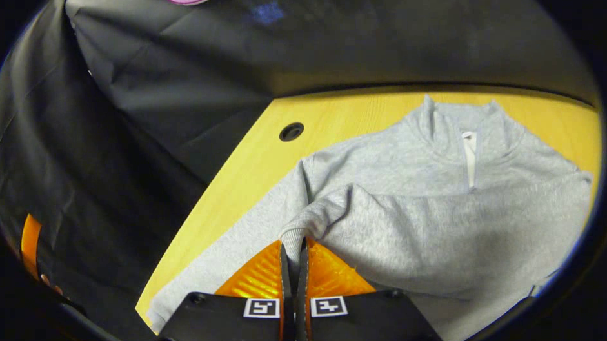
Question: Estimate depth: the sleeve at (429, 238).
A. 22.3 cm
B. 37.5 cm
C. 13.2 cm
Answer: C

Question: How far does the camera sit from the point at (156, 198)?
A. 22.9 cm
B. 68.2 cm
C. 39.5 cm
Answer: B

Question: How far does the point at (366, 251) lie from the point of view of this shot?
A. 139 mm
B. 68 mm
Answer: A

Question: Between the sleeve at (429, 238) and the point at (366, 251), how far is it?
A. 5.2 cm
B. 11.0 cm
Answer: A

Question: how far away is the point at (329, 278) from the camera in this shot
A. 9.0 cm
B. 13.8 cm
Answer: A

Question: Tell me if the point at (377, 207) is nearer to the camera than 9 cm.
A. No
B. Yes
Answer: A

